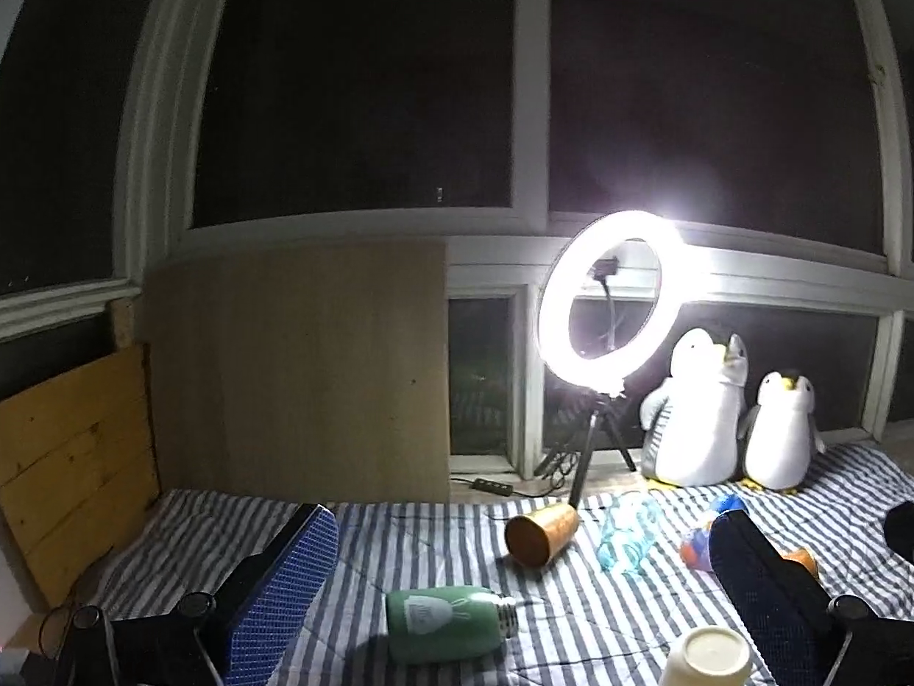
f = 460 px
The arm nudges the large orange cup @ [536, 535] directly toward the cream white cup @ [707, 668]. In which image direction does the large orange cup @ [536, 535] move, left or right? -> Right
If y counts upward from the bottom of the image, does max(y of the cream white cup @ [707, 668], y of the large orange cup @ [536, 535]) equal the y of the cream white cup @ [707, 668]? -> No
To remove the cream white cup @ [707, 668] from the shot by discarding one half, right or left, which half goes? -> Right
